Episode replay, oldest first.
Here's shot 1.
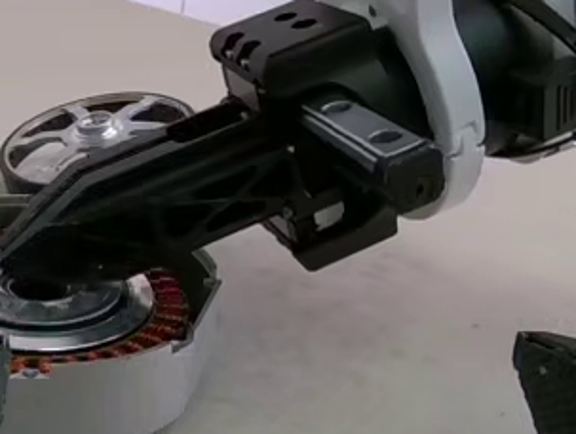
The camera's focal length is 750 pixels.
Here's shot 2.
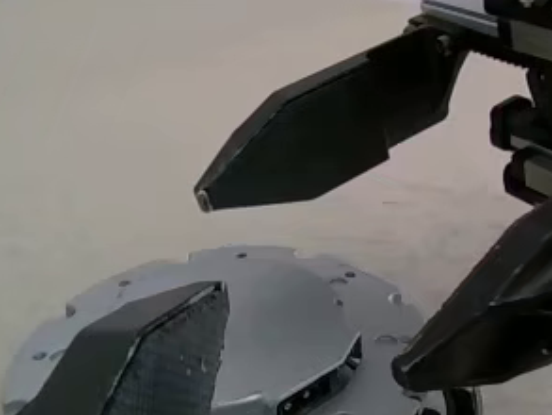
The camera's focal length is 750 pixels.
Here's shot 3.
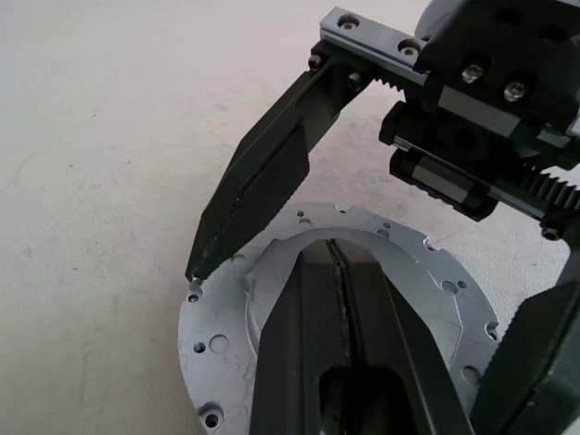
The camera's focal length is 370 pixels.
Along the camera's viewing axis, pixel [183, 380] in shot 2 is 8.7 cm out.
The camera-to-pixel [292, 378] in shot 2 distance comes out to 14.7 cm.
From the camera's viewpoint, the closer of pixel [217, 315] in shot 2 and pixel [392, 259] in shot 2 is pixel [217, 315] in shot 2.
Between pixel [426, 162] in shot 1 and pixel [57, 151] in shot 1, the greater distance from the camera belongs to pixel [57, 151] in shot 1.
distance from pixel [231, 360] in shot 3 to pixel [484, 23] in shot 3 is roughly 10.4 cm
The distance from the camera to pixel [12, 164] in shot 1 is 30.1 cm.
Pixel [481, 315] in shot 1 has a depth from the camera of 28.7 cm.
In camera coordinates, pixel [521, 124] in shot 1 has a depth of 19.7 cm.
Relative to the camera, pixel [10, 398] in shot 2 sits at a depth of 15.2 cm.
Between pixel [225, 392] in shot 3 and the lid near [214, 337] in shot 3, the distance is 1.6 cm.
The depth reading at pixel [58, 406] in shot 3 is 11.5 cm.
